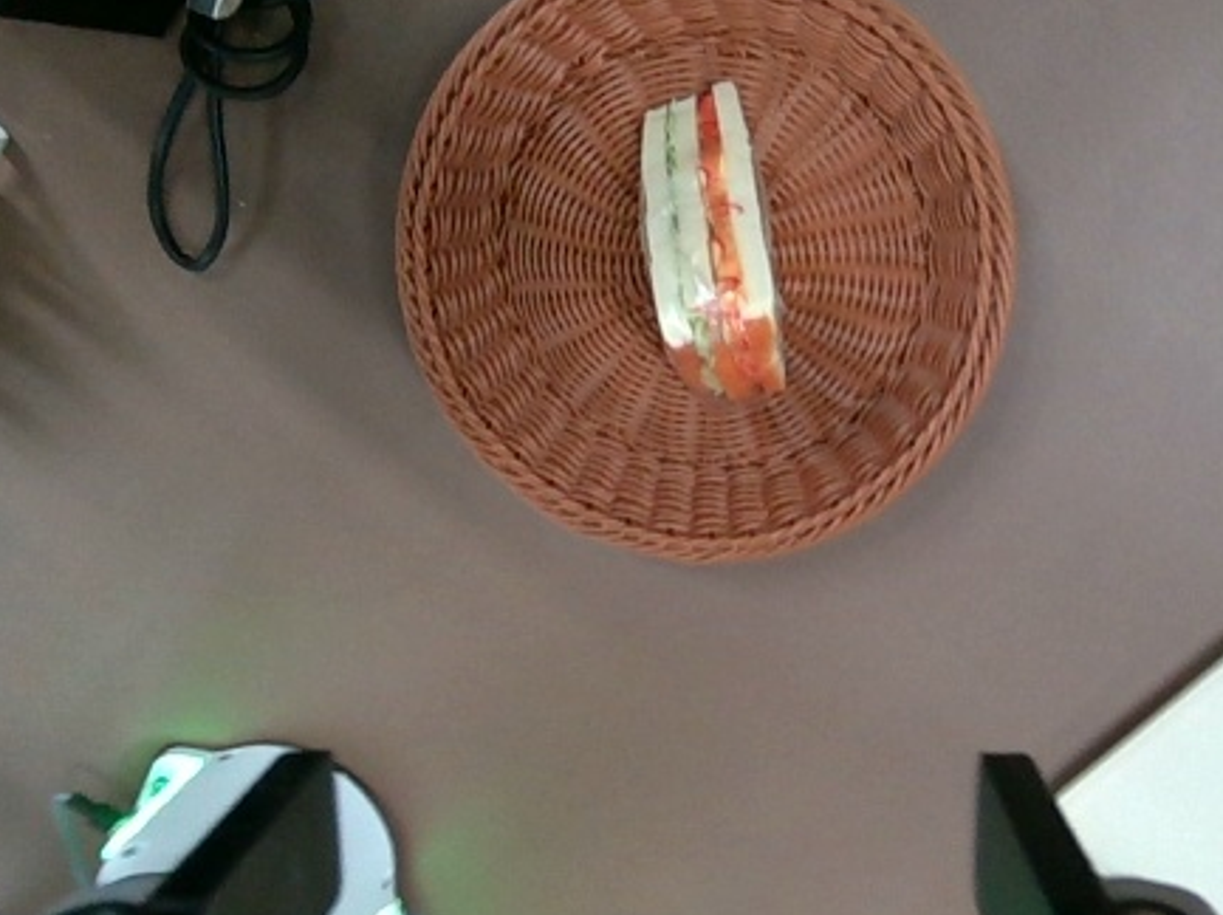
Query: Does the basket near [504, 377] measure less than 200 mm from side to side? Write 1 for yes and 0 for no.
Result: 0
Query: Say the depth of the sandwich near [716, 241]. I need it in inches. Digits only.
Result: 18.6
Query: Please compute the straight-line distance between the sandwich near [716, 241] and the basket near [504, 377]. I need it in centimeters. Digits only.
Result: 15.3
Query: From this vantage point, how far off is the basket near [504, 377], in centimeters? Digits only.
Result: 56.0
